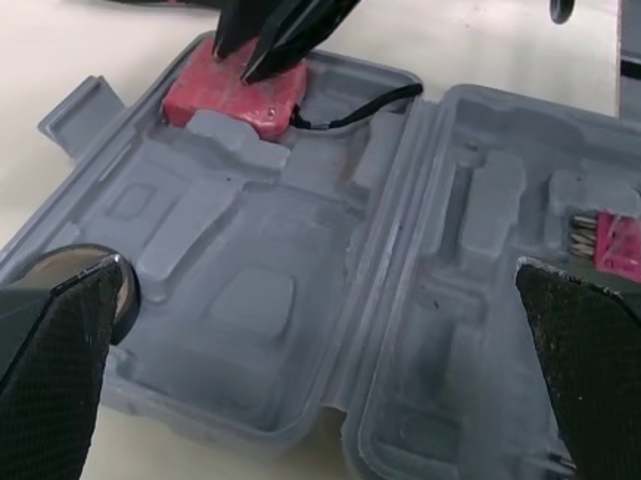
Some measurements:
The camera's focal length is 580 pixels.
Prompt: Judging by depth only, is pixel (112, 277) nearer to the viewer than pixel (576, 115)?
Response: Yes.

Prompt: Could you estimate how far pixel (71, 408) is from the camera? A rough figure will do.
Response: It's about 3 inches away.

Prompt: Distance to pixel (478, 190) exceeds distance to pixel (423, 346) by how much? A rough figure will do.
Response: Depth difference is 2 inches.

